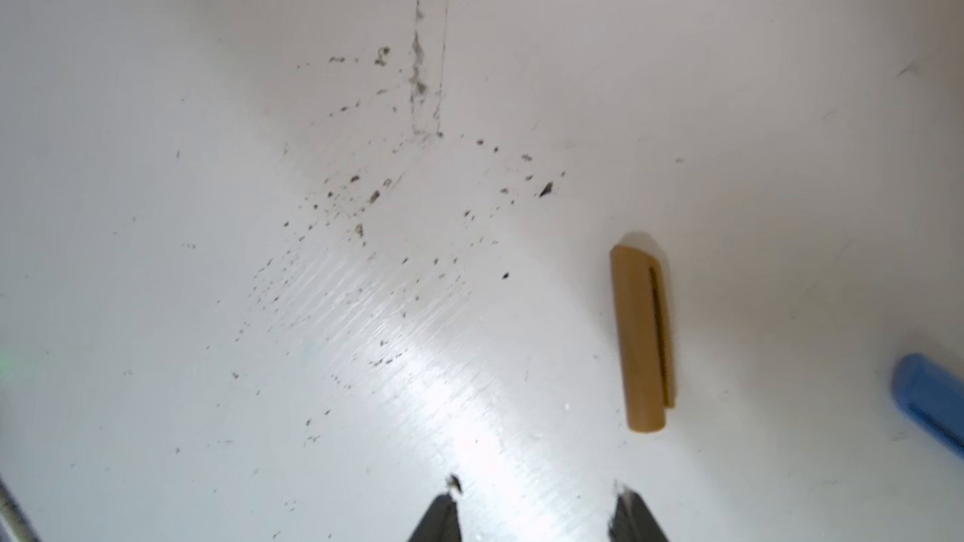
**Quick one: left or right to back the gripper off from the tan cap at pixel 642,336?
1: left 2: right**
1

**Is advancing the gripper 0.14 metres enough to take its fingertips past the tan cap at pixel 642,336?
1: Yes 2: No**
1

